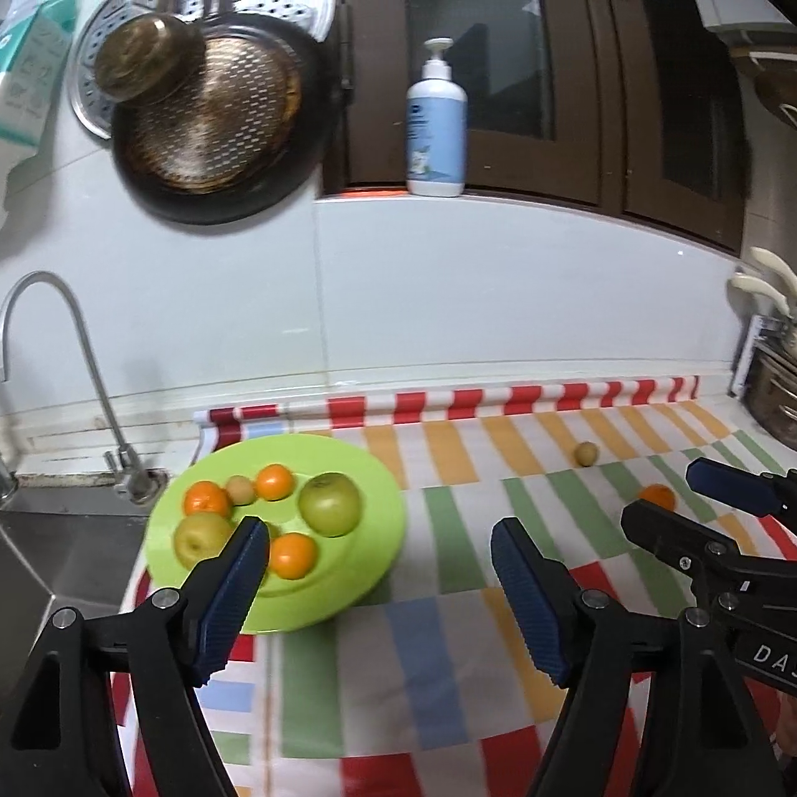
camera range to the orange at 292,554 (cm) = 25.3
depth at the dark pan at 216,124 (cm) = 23.0
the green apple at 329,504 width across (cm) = 4.9
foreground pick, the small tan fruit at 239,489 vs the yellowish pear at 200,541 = yellowish pear
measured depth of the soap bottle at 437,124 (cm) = 29.5
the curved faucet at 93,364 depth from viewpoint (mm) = 281
